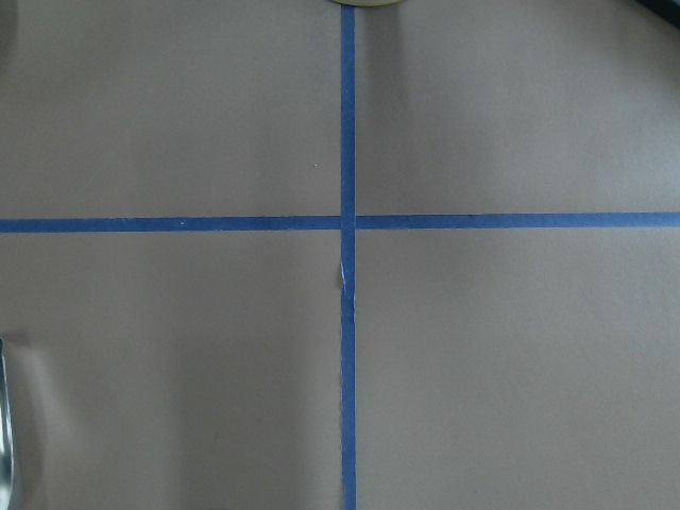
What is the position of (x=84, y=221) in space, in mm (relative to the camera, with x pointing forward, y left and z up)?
(358, 187, 23)

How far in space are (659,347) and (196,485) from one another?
0.34 meters

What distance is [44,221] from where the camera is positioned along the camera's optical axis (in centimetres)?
35.9

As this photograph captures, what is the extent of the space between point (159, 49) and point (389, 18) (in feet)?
0.56

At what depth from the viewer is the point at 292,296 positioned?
0.35 m

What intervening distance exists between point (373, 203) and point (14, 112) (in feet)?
0.90

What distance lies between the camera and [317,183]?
35.6 centimetres

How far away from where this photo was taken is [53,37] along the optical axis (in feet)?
1.19

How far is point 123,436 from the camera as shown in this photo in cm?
35.1

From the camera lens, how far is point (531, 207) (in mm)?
354

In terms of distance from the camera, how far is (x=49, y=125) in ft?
1.19

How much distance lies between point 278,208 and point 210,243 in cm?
5.6

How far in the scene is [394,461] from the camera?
0.35m

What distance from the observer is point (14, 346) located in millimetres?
355

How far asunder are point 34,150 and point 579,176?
1.310 feet

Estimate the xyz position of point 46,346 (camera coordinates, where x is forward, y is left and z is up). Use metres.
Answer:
(0.354, 0.213, -0.068)

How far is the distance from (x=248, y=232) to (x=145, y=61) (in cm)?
14.9

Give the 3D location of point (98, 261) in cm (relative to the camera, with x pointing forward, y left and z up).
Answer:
(35.7, 17.6, -0.6)
